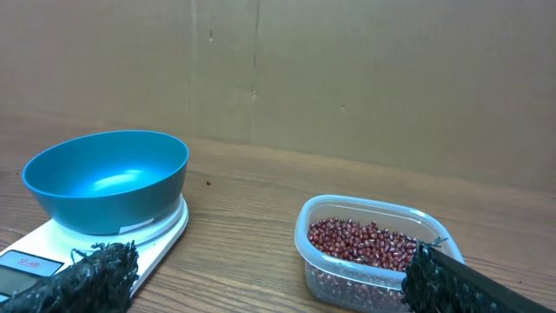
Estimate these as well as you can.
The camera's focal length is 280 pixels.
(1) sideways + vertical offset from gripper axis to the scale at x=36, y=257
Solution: 247 mm left and 144 mm down.
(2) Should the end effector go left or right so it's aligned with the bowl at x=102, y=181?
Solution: Left.
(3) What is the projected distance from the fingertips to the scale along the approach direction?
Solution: 144 mm.
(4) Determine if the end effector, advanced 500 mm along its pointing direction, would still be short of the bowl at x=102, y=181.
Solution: No.
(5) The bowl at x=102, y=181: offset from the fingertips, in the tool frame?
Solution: 233 mm left, 116 mm down and 253 mm forward.
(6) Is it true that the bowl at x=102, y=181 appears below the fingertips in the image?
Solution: No.
